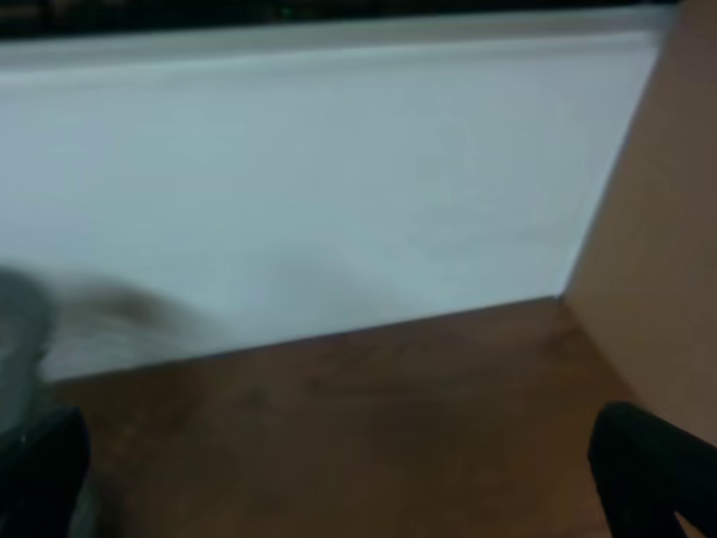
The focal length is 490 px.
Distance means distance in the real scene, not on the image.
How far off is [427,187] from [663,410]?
1.248ft

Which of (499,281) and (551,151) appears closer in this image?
(551,151)

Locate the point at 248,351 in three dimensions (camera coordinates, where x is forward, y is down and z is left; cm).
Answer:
(63.6, 10.9, 14.5)

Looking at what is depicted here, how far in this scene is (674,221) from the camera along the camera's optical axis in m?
0.533

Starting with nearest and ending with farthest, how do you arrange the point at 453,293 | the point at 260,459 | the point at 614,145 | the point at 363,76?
the point at 363,76 → the point at 260,459 → the point at 614,145 → the point at 453,293

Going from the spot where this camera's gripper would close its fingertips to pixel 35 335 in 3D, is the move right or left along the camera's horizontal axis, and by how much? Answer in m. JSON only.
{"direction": "left", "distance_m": 0.208}

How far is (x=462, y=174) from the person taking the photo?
0.549 meters

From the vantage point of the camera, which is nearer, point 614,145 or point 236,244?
point 236,244

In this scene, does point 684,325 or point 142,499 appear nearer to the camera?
point 142,499

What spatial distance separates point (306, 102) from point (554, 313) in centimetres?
47.3

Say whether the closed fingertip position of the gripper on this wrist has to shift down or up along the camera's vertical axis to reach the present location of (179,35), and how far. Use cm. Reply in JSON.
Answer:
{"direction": "up", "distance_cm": 23.1}

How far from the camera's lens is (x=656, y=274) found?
56.4 centimetres

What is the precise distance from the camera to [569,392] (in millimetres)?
605

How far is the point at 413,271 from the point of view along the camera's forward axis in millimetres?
627

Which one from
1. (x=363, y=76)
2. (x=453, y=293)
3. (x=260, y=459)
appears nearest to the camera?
(x=363, y=76)

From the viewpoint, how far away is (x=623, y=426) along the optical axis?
0.074 metres

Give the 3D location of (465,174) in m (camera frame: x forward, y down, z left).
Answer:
(0.550, -0.107, -0.120)

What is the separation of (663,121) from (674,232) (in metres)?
0.119

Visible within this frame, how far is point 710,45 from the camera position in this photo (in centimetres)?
47.1

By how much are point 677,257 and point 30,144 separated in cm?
64.9

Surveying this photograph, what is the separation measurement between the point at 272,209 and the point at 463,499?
35.9cm

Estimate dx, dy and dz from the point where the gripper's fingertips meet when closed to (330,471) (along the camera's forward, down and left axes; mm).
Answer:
(421, 181, 25)

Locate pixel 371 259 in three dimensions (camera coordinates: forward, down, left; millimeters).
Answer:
(595, -12, -15)

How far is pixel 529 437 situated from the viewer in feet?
1.824

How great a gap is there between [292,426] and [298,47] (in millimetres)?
399

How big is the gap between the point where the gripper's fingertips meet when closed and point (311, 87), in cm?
40.2

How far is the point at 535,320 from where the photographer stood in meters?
0.696
